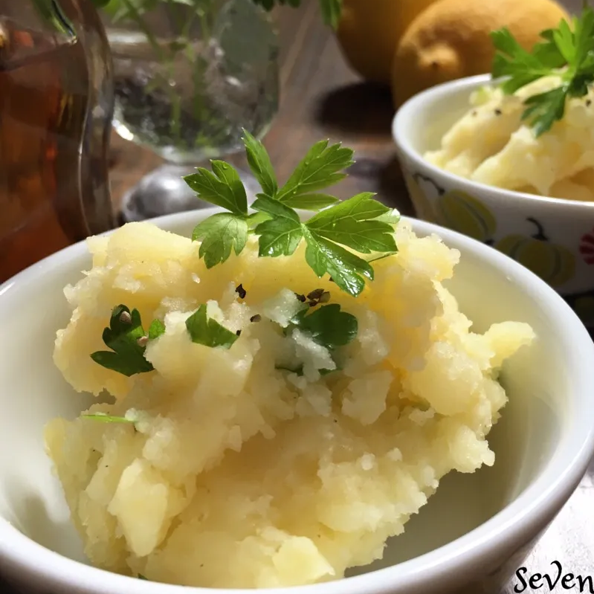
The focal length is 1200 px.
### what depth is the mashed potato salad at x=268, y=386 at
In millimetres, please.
257 millimetres.

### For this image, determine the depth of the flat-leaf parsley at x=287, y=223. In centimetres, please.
27.1 centimetres.

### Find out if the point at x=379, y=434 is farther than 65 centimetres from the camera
No.

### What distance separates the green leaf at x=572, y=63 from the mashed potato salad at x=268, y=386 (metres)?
0.154 metres.

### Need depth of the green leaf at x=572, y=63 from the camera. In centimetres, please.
35.5 centimetres.

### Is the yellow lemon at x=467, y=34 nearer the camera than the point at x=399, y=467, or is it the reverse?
The point at x=399, y=467.

